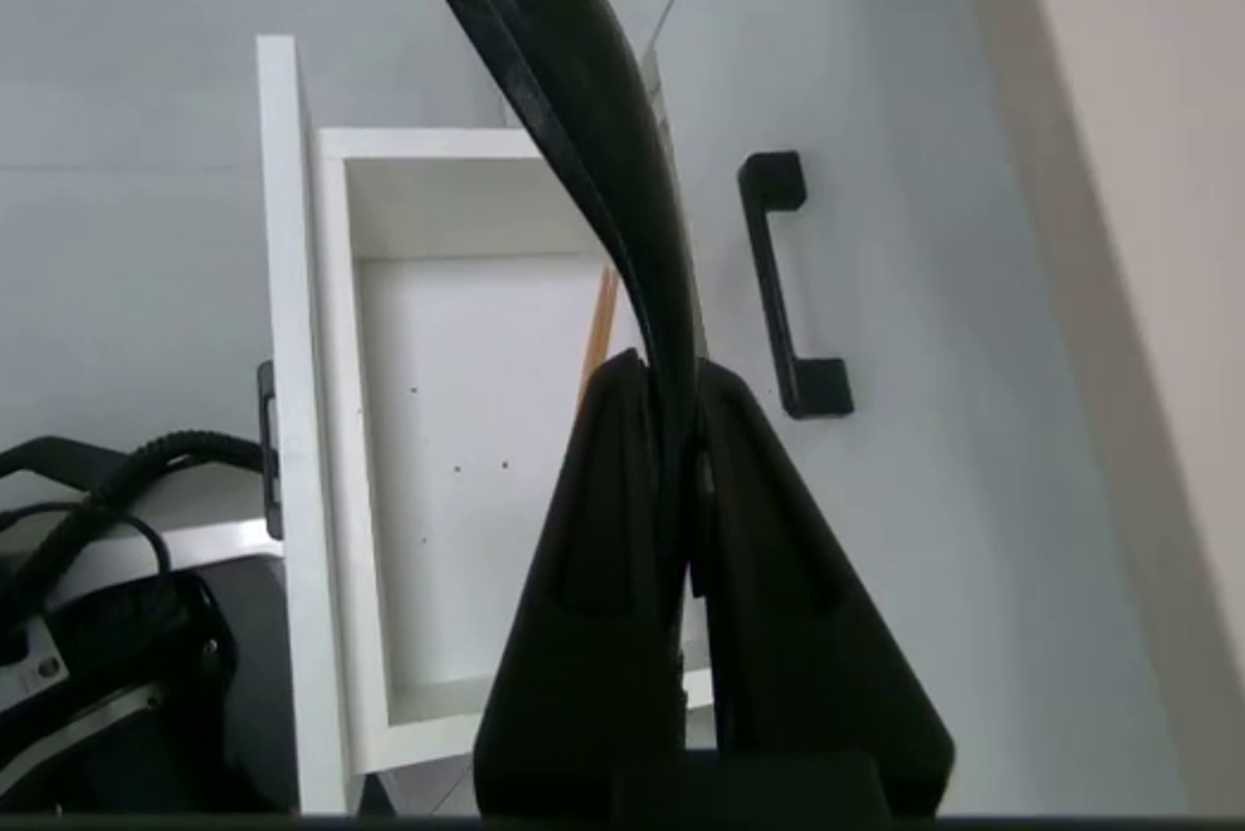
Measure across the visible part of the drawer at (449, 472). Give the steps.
Physical size ≈ 32.3 cm
Edge pixels: (431, 130), (464, 751)
Size in the image = √((464 − 431)² + (751 − 130)²) = 622 px
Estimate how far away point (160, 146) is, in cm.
87.8
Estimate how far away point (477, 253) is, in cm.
54.9
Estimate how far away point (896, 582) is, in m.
0.26
